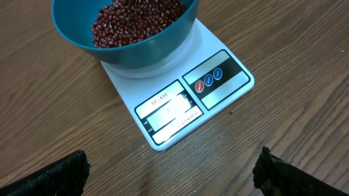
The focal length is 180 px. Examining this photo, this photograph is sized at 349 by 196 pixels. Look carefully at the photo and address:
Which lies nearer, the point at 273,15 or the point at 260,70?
the point at 260,70

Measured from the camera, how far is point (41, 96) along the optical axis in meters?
0.28

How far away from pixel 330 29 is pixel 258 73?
123 mm

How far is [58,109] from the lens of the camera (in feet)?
0.87

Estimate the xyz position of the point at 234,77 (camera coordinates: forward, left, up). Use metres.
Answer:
(0.222, -0.075, 0.026)

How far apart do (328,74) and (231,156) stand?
0.16 m

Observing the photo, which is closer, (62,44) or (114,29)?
(114,29)

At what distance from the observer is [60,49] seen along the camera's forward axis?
1.015ft

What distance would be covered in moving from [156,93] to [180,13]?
0.355 ft

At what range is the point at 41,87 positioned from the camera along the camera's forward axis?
0.932 ft

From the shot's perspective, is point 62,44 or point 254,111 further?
point 62,44

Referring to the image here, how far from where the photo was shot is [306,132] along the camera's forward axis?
0.20 m

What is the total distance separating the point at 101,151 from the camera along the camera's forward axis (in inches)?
9.05

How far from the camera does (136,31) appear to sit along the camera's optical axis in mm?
228

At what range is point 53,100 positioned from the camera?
271 millimetres

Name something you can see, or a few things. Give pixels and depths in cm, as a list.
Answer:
- scale (218, 82): 22.2 cm
- bowl (137, 51): 16.4 cm

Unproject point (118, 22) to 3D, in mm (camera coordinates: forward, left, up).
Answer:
(237, 76, 101)

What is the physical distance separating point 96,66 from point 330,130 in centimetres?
32.5
